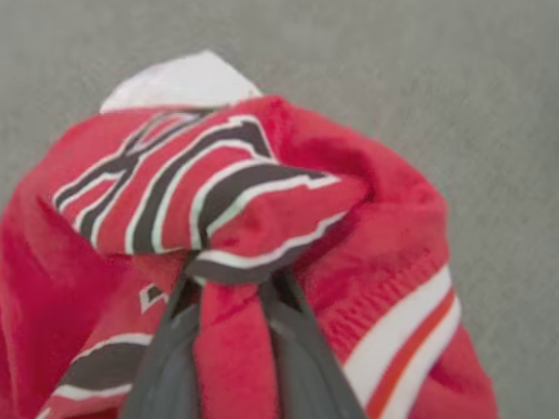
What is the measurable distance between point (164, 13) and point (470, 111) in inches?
7.32

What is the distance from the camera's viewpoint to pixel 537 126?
25.9cm

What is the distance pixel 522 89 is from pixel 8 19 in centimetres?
31.0

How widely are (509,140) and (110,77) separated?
229 mm

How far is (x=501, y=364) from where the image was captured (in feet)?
0.737

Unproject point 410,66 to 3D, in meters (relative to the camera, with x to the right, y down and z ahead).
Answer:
(0.076, -0.083, 0.243)

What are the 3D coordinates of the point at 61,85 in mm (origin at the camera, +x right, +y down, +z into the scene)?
(-116, -66, 208)

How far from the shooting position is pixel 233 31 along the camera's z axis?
229 millimetres

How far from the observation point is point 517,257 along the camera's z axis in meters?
0.238

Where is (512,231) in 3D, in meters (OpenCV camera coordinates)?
(0.128, 0.012, 0.240)

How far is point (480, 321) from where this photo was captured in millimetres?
225

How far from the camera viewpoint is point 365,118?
229mm

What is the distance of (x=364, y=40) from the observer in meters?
0.241

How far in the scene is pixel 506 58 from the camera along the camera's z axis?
0.264 meters

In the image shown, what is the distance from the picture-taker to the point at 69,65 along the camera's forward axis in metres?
0.211

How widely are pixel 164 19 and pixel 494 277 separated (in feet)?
0.757

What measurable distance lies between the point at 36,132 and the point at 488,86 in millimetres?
257

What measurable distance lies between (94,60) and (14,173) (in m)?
0.074
